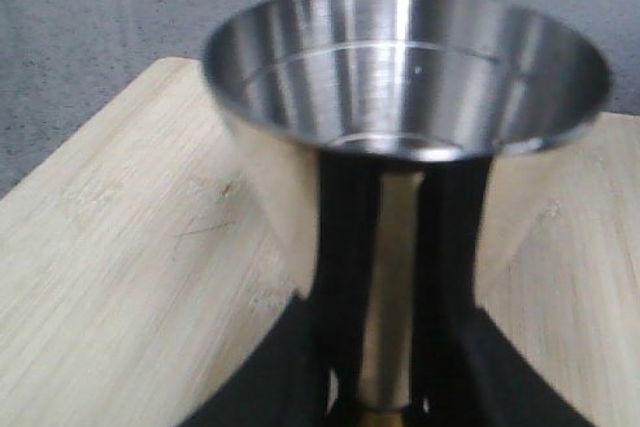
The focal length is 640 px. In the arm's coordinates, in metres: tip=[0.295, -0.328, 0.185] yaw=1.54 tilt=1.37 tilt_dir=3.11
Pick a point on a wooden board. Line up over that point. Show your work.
Wooden board: pixel (126, 286)
Spot straight below the gripper: (382, 325)
Gap right in the image ≈ -0.076 m
Gap up in the image ≈ 0.063 m
Image right, in the arm's axes = (cos(yaw), sin(yaw)) = (cos(1.54), sin(1.54)) = (0.031, 1.000)
Image up, in the arm's axes = (-sin(yaw), cos(yaw)) = (-1.000, 0.031)
Move = gap right × image right + gap up × image up = -0.076 × (0.031, 1.000) + 0.063 × (-1.000, 0.031) = (-0.065, -0.074) m
New position = tip + move = (0.295, -0.328) + (-0.065, -0.074) = (0.230, -0.402) m
Length of the move = √((-0.065)² + (-0.074)²) = 0.098 m
Lined up before moving (within 0.02 m)? 0.098 ≥ 0.02, so no
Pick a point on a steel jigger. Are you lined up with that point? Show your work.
Steel jigger: pixel (405, 118)
Spot straight below the gripper: (382, 325)
Gap right in the image ≈ 0.003 m
Gap up in the image ≈ 0.005 m
Image right, in the arm's axes = (cos(yaw), sin(yaw)) = (cos(1.54), sin(1.54)) = (0.031, 1.000)
Image up, in the arm's axes = (-sin(yaw), cos(yaw)) = (-1.000, 0.031)
Move = gap right × image right + gap up × image up = 0.003 × (0.031, 1.000) + 0.005 × (-1.000, 0.031) = (-0.005, 0.003) m
New position = tip + move = (0.295, -0.328) + (-0.005, 0.003) = (0.290, -0.325) m
Length of the move = √((-0.005)² + 0.003²) = 0.006 m
Lined up (within 0.02 m)? 0.006 < 0.02, so yes
